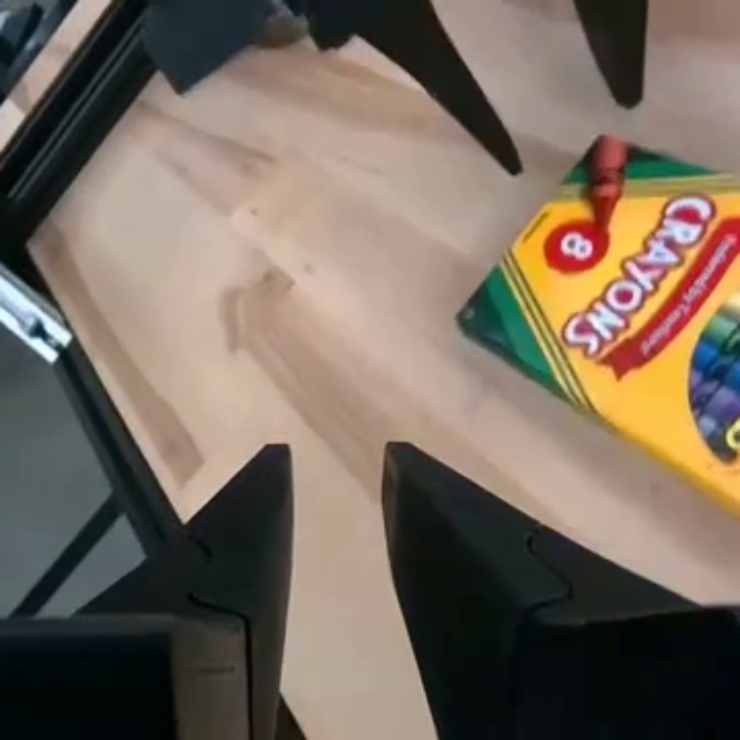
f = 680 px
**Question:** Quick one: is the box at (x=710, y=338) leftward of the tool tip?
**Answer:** no

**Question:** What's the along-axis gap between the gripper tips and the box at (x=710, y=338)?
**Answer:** 60 millimeters

